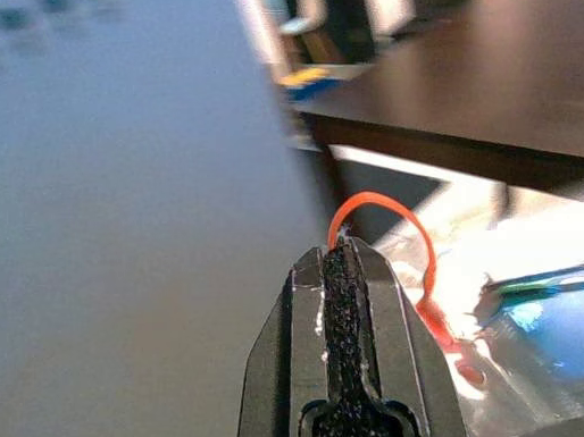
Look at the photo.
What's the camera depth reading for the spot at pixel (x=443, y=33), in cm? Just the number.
90.0

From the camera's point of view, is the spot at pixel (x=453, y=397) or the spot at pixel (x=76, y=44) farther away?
spot at pixel (x=76, y=44)

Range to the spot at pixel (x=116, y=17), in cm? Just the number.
46.4

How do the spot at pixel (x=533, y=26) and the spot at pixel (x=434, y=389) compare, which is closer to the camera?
spot at pixel (x=434, y=389)

